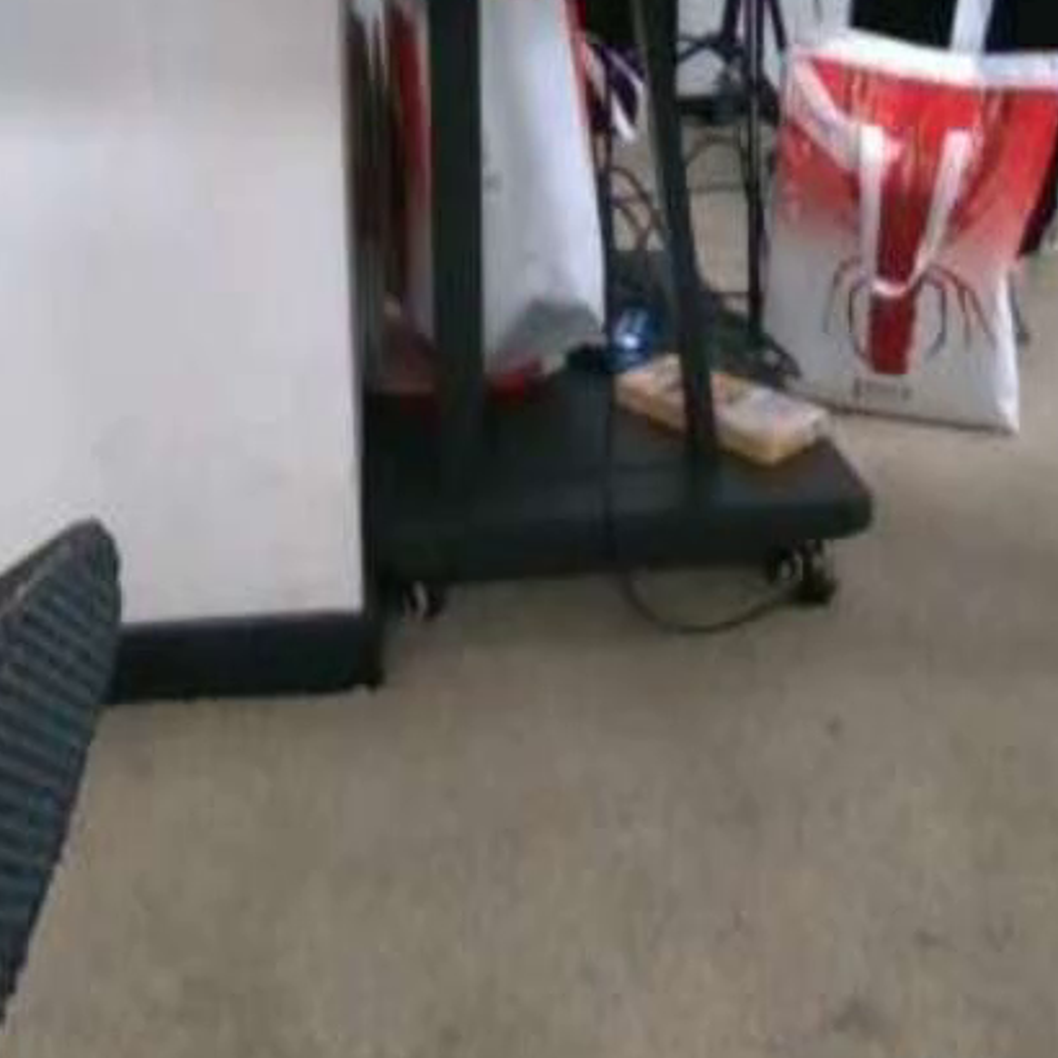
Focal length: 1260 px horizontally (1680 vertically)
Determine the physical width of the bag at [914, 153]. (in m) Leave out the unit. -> 0.25
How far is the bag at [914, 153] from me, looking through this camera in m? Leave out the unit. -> 1.29
